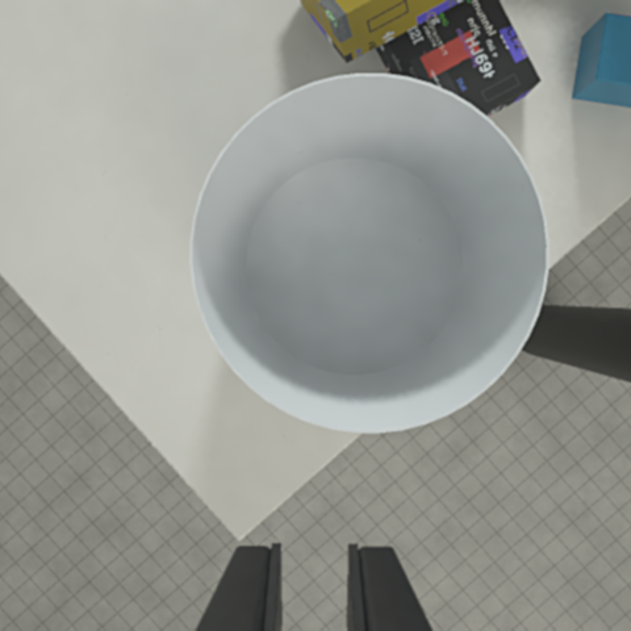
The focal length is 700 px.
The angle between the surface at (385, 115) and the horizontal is 86°.
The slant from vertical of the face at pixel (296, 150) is 6°.
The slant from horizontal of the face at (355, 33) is 54°.
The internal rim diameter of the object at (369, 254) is 19.6 centimetres.
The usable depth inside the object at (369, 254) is 16.2 centimetres.
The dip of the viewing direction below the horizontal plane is 88°.
